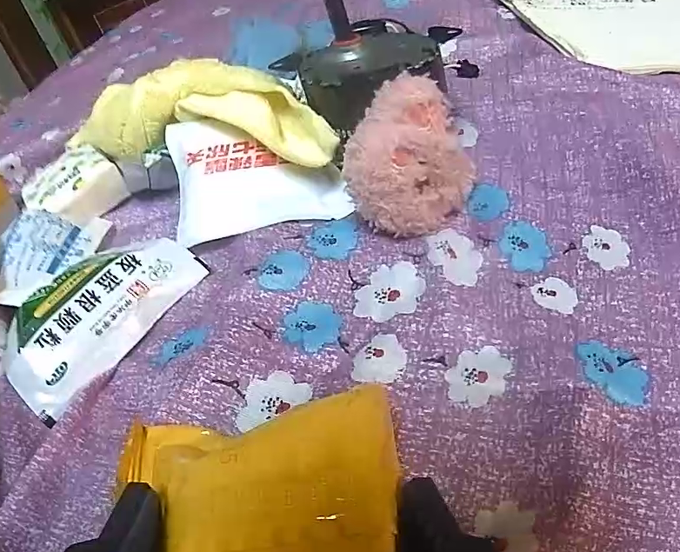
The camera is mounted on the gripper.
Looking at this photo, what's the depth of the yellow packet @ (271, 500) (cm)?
9.7 cm

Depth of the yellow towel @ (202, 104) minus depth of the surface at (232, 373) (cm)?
6.1 cm

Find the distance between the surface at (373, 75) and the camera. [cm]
20.0 cm

